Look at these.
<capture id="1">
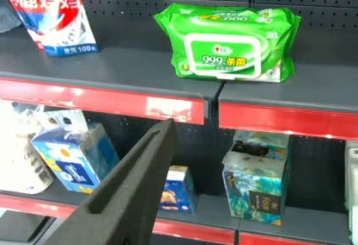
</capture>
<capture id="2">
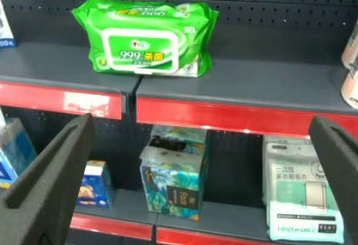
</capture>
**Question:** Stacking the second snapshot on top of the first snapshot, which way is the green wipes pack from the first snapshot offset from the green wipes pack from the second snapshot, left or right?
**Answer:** right

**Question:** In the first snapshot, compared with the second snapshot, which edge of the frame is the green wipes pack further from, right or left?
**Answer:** left

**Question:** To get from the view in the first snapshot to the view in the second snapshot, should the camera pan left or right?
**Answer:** right

